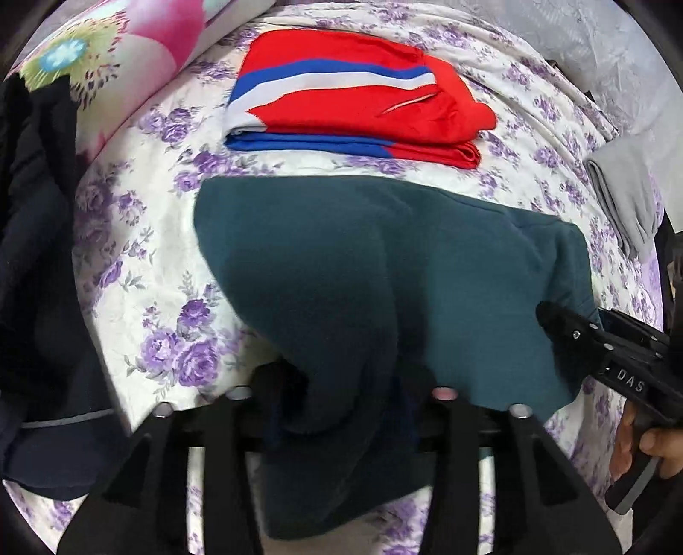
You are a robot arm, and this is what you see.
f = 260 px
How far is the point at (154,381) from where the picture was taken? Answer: ~9.4 centimeters
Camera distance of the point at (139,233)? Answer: ~11.1 centimeters
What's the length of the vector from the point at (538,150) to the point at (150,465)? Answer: ~43.3 centimeters
